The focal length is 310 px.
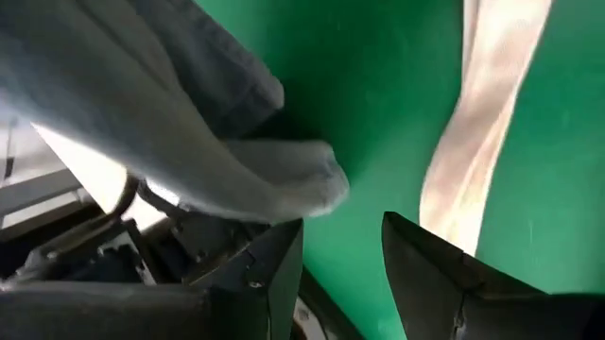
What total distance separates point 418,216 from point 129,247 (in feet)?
0.523

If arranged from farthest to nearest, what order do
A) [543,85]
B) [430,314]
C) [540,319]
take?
[543,85]
[430,314]
[540,319]

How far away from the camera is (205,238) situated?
19.5 cm

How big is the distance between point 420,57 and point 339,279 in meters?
0.150

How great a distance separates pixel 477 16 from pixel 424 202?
8.9 centimetres

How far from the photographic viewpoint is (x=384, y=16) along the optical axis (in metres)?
0.146

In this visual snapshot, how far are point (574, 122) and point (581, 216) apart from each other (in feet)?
0.139

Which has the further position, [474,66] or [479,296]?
[474,66]

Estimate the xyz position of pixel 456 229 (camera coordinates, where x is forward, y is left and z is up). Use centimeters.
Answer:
(15.6, -7.7, -2.9)

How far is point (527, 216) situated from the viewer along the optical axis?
0.141 m

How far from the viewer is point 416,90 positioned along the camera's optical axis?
0.492 ft

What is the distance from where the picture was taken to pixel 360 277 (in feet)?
0.675

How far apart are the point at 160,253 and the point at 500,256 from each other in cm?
18.6

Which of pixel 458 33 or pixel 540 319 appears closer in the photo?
pixel 540 319

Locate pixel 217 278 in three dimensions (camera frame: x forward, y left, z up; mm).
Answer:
(61, 17, -21)

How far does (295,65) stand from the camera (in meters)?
0.175

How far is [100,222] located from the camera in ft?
0.576

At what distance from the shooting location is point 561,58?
0.117 metres

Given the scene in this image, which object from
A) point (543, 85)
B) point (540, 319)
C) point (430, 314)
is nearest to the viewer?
point (540, 319)

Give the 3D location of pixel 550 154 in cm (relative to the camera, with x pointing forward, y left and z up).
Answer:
(13.0, -10.6, 0.8)

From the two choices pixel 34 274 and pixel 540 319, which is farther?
pixel 34 274

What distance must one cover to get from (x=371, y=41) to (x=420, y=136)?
5.4 cm

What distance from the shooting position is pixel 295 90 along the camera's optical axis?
180 millimetres
